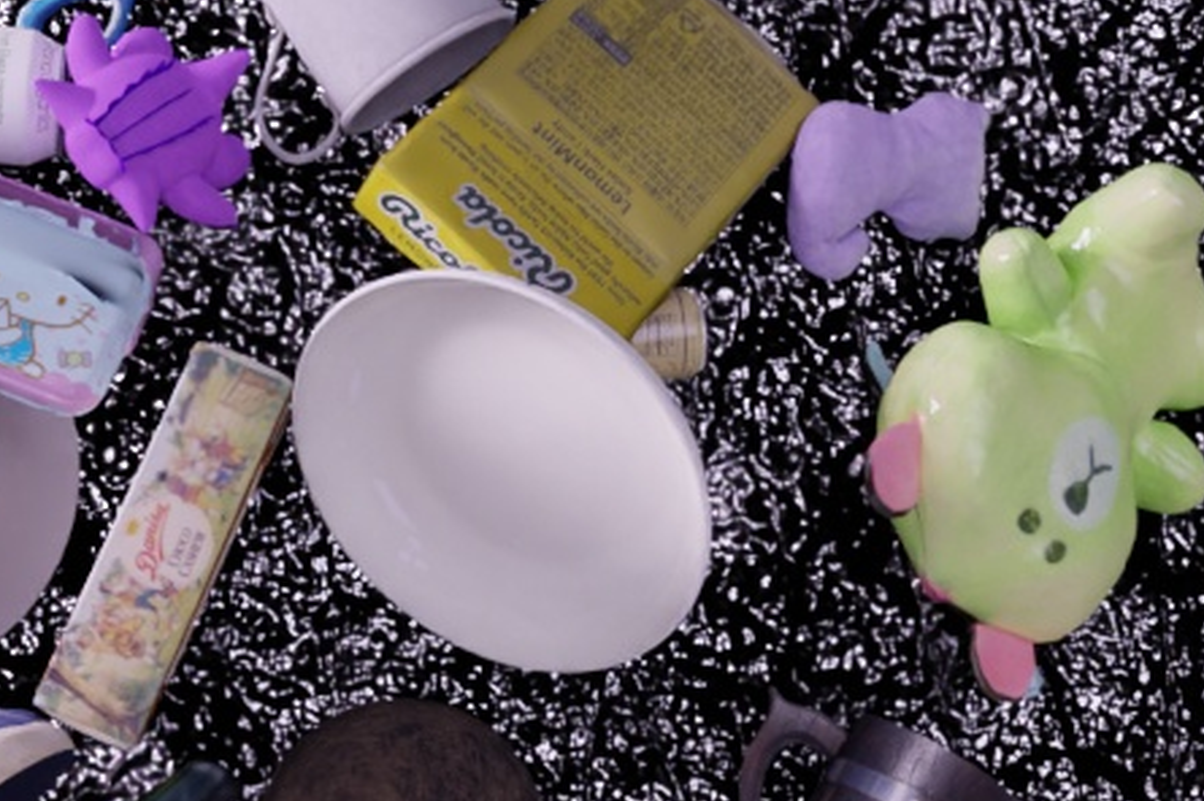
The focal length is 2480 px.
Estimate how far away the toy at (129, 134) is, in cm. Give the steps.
Edge pixels: (36, 84), (235, 84)
Actual size across the view ≈ 7.9 cm
Apparent size = 235 - 36 = 199 px
Distance = focal length × actual size / apparent size = 2480 × 7.9 / 199 = 98.5 cm
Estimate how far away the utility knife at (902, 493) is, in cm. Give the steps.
Edge pixels: (863, 351), (1034, 681)
Actual size across the view ≈ 15.9 cm
Apparent size = √((1034 - 863)² + (681 - 351)²) = 372 px
Distance = focal length × actual size / apparent size = 2480 × 15.9 / 372 = 106.0 cm
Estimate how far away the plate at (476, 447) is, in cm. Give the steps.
Edge pixels: (299, 465), (703, 465)
Actual size across the view ≈ 15.9 cm
Apparent size = 703 - 299 = 404 px
Distance = focal length × actual size / apparent size = 2480 × 15.9 / 404 = 97.6 cm
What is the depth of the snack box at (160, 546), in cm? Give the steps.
Edge pixels: (253, 360), (78, 733)
Actual size across the view ≈ 15.7 cm
Apparent size = √((253 - 78)² + (733 - 360)²) = 412 px
Distance = focal length × actual size / apparent size = 2480 × 15.7 / 412 = 94.5 cm
